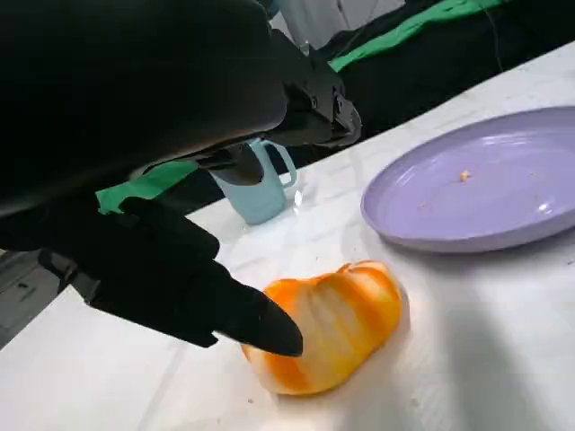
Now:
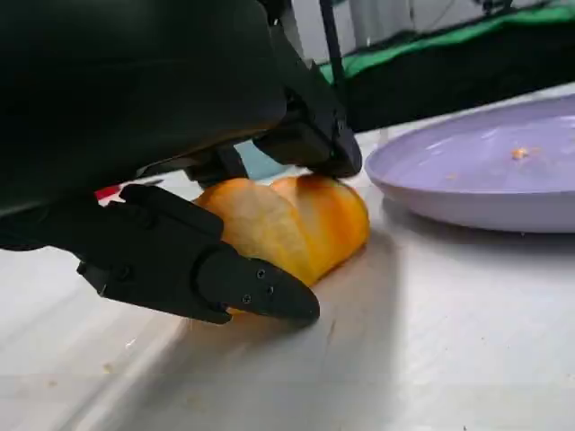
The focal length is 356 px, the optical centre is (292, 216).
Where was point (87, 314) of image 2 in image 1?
[199, 372]
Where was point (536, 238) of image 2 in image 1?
[483, 252]
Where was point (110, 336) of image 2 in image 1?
[230, 383]
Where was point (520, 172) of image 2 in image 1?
[466, 195]
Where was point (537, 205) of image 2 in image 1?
[477, 243]
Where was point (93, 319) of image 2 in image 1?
[207, 374]
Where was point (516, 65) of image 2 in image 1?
[445, 57]
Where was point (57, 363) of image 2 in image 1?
[206, 410]
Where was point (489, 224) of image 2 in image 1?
[453, 253]
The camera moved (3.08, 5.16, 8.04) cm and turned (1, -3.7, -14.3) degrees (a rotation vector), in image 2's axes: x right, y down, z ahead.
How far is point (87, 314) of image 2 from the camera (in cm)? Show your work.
Same point in image 1: (199, 372)
Lens distortion: small
Corrected for the turn = (199, 372) rotated by (-1, 3.7, 14.3) degrees = (187, 352)
Parallax in x = 187 - 87 = 100 px
Pixels from centre = 187 - 292 = -105 px
Depth = (focal length × move right - pixels from centre × move ahead) / parallax = (356 × 3.08 - (-105) × 8.04) / 100 = (1096.48 - (-844.2)) / 100 = 1940.68 / 100 = 19.4 cm
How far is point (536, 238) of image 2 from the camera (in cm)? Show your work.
Same point in image 1: (483, 252)
Lens distortion: small
Corrected for the turn = (483, 252) rotated by (-1, 3.7, 14.3) degrees = (498, 311)
Parallax in y = 311 - 238 = 73 px
Pixels from centre = 311 - 216 = 95 px
Depth = (focal length × move down - pixels from centre × move ahead) / parallax = (356 × 5.16 - 95 × 8.04) / 73 = (1836.96 - 763.8) / 73 = 1073.16 / 73 = 14.7 cm
